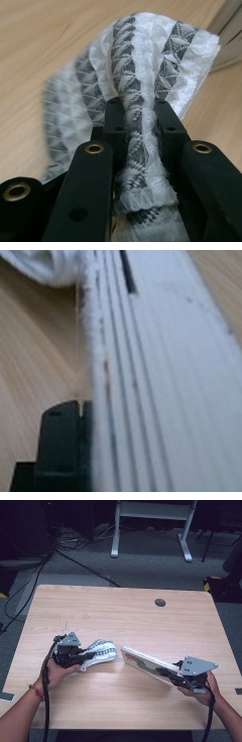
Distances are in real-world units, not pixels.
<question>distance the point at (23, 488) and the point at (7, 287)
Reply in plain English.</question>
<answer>roughly 23.6 cm</answer>
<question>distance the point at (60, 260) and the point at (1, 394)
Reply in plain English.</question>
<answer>roughly 8.7 cm</answer>
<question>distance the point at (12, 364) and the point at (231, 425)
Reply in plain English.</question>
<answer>roughly 20.9 cm</answer>
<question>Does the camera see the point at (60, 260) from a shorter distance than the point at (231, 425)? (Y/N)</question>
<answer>N.</answer>
